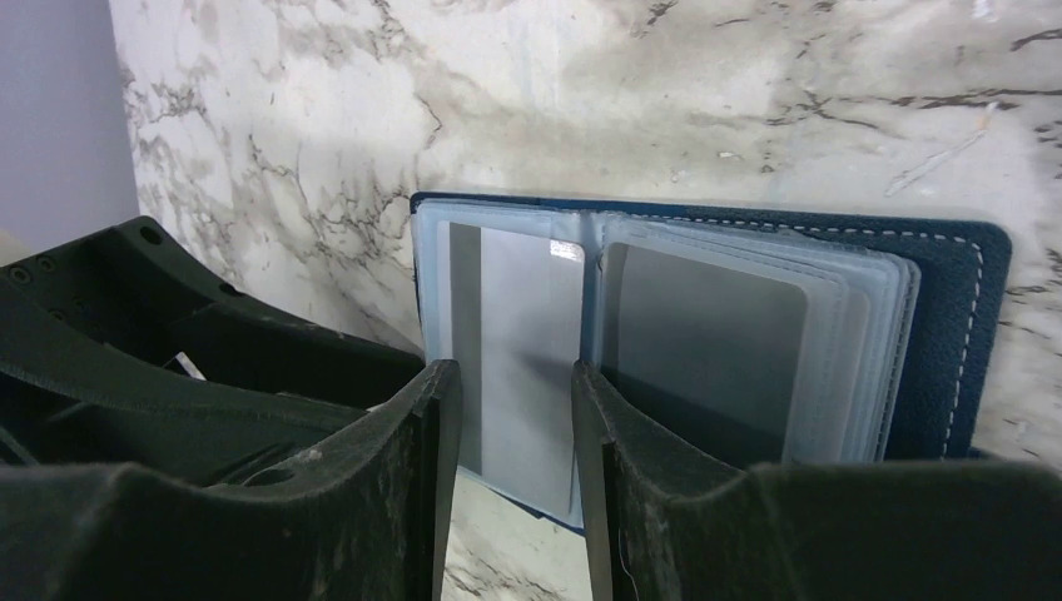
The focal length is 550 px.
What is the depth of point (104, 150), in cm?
46.7
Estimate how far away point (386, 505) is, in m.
0.077
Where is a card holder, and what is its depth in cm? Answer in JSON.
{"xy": [787, 331], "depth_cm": 11.1}
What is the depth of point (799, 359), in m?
0.110
